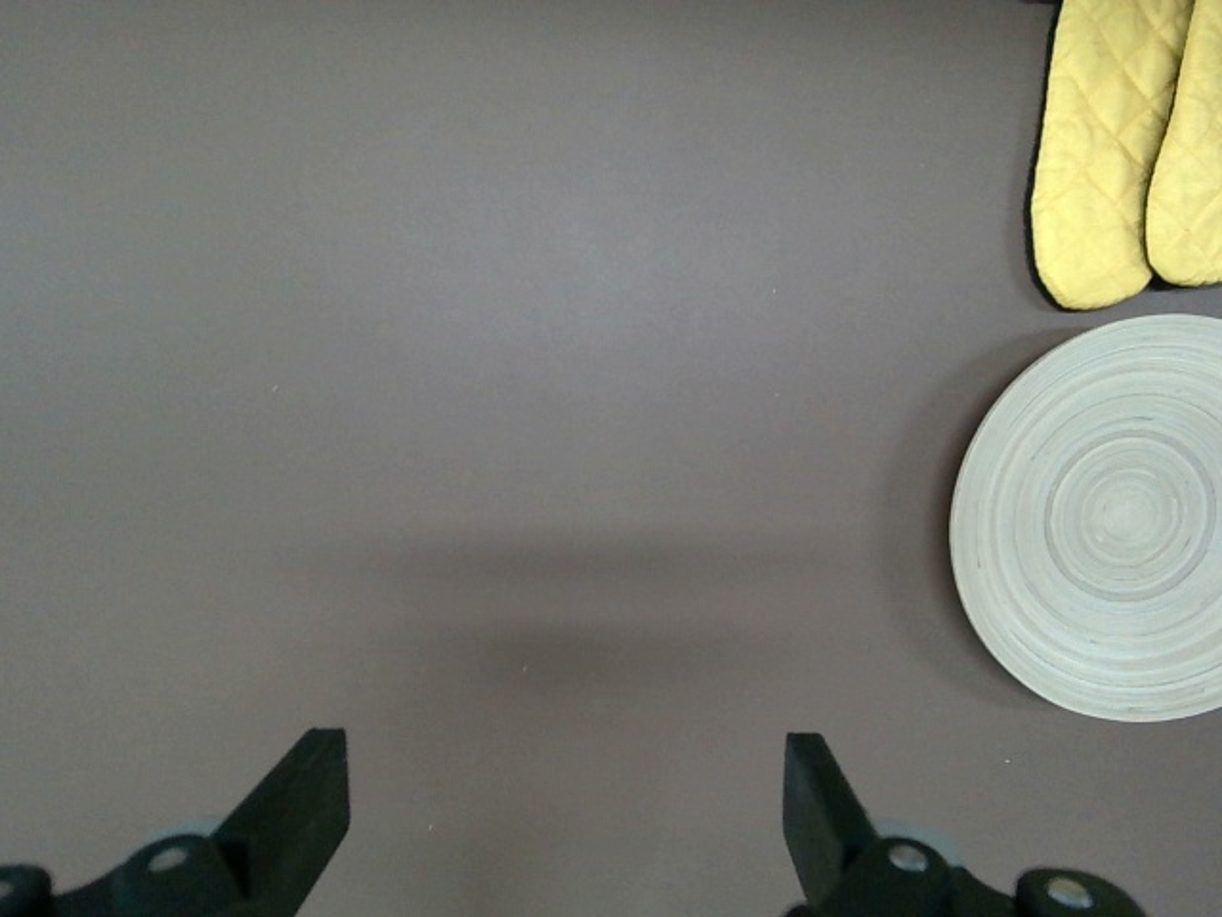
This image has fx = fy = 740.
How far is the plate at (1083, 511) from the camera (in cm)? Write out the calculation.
True span ~ 28.1 cm
Opposite edges: (1086, 333), (1086, 713)
Span in the image = 713 - 333 = 380 px
Depth = focal length * true span / span in the image = 740 * 28.1 / 380 = 54.7 cm
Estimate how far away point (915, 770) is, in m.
0.581
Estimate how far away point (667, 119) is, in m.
0.524
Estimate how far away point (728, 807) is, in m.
0.582
